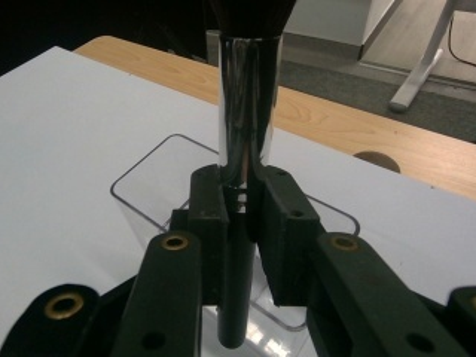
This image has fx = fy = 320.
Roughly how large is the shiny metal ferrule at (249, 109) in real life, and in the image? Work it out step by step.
Actual size ≈ 3.6 cm
Edge pixels: (249, 39), (249, 179)
Size in pixels = 179 − 39 = 140 px
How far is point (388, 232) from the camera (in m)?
0.259
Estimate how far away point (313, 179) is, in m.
0.305
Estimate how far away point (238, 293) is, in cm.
11.0
